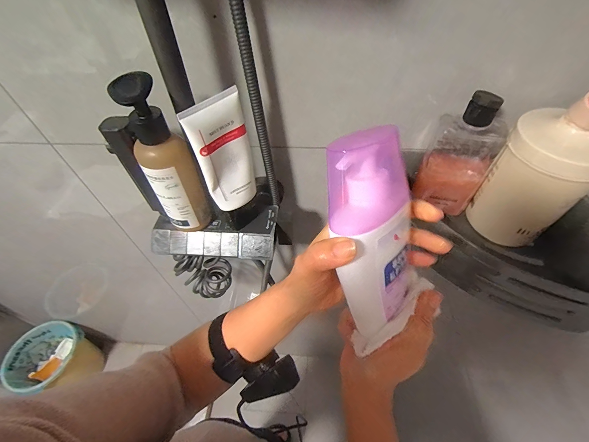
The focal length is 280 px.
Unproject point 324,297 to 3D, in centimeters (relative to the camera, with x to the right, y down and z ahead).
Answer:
(2.7, 6.8, 25.3)

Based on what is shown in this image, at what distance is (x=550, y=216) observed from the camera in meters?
0.34

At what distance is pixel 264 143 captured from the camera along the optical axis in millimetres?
378

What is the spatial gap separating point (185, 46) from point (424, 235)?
1.048ft

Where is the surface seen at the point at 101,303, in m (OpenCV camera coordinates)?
(-0.853, 0.365, 1.253)

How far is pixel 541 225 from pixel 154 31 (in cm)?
46.9

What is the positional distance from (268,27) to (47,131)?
0.73m

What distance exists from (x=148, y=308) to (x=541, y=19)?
152.0 cm

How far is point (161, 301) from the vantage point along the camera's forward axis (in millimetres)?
1348

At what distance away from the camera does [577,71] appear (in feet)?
1.02

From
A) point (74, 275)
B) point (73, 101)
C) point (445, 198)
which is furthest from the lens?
point (74, 275)

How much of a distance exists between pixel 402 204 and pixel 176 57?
0.25 m

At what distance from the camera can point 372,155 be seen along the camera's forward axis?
0.19 m

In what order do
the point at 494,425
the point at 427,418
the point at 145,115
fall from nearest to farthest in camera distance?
the point at 145,115 → the point at 494,425 → the point at 427,418

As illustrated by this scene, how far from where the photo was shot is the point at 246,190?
37.8 cm

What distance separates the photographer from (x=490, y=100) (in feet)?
1.01

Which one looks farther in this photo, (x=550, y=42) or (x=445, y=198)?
(x=445, y=198)

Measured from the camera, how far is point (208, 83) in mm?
354

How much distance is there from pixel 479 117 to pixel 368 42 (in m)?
0.15

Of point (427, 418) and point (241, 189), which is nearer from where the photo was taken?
point (241, 189)

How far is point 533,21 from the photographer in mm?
281

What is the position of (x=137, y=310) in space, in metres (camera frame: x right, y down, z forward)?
(-0.722, 0.410, 1.310)

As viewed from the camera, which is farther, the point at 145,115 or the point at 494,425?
the point at 494,425
